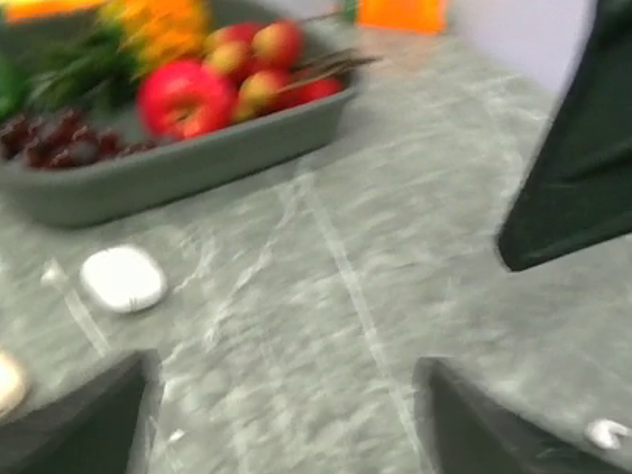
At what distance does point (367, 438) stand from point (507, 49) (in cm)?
62.9

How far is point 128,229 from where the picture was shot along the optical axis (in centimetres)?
47.4

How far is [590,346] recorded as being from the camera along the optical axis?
0.44 m

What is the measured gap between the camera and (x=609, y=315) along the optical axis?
46.7 centimetres

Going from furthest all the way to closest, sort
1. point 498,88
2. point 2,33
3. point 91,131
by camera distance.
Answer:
point 498,88, point 2,33, point 91,131

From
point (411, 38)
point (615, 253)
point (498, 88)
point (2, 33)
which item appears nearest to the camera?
point (615, 253)

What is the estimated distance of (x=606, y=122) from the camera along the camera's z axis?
7.27 inches

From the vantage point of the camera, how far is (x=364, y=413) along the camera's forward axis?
0.37m

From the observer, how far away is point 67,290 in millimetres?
418

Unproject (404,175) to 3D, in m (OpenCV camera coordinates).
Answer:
(0.083, -0.056, 0.579)

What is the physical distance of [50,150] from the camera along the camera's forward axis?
17.78 inches

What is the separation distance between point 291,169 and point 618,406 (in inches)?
12.90

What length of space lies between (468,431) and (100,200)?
0.40 meters

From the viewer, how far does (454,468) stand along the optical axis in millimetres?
106

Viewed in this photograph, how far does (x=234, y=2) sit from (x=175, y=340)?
0.43 m

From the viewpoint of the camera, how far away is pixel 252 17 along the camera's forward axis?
67.5 cm

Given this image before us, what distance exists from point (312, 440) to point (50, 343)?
17.8 cm

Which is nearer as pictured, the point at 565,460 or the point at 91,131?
the point at 565,460

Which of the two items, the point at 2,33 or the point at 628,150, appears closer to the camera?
the point at 628,150

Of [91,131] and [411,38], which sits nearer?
[91,131]

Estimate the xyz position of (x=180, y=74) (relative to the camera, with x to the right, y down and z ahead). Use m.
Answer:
(-0.112, -0.133, 0.516)

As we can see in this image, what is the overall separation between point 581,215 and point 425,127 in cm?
47.2

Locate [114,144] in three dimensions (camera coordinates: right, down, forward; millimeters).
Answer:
(-154, -70, 474)
